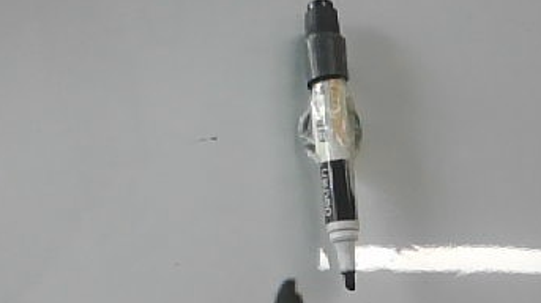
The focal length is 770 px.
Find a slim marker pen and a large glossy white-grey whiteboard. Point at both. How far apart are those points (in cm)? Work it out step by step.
Slim marker pen: at (330, 139), depth ≈ 35.0 cm
Large glossy white-grey whiteboard: at (2, 171), depth ≈ 37.2 cm
Offset across the image ≈ 15.6 cm
Depth offset = 37.2 - 35.0 = 2.2 cm
Total distance = √(offset across the image² + depth offset²) = √(15.6² + 2.2²) = 15.8 cm
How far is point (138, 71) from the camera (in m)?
0.381
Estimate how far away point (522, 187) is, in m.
0.373
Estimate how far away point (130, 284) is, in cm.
36.5
